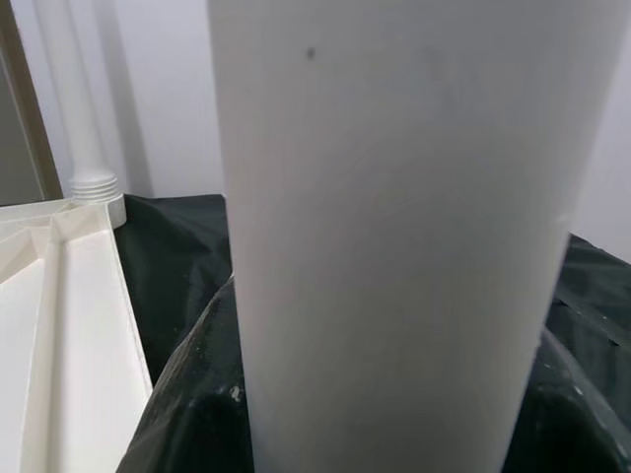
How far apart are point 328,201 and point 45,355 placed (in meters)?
0.245

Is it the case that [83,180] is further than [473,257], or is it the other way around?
[83,180]

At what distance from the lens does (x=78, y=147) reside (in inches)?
16.98

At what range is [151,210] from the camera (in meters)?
0.476

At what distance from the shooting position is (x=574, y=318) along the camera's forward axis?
0.280 meters

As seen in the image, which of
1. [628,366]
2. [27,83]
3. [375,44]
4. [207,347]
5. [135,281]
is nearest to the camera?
[375,44]

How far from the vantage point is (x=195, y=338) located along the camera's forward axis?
0.212 feet

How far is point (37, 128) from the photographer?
493 millimetres

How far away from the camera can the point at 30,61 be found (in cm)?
47.0

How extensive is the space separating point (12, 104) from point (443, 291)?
60.1 cm

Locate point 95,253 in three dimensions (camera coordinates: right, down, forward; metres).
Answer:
(-0.200, 0.020, 0.361)

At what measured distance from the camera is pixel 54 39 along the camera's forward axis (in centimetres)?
40.1

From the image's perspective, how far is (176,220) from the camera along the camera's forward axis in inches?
17.86

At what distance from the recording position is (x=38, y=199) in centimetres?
51.2

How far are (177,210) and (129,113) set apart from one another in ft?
0.449

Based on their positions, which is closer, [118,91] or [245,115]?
[245,115]

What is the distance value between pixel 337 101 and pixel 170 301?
0.281 metres

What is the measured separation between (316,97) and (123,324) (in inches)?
10.23

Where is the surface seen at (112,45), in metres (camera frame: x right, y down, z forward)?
(-0.239, -0.220, 0.469)

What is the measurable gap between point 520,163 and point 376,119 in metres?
0.018

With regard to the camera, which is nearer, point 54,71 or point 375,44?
point 375,44

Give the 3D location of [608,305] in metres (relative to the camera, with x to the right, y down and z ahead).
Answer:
(0.220, 0.056, 0.296)

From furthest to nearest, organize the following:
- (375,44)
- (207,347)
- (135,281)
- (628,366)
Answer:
(135,281) > (628,366) > (207,347) > (375,44)
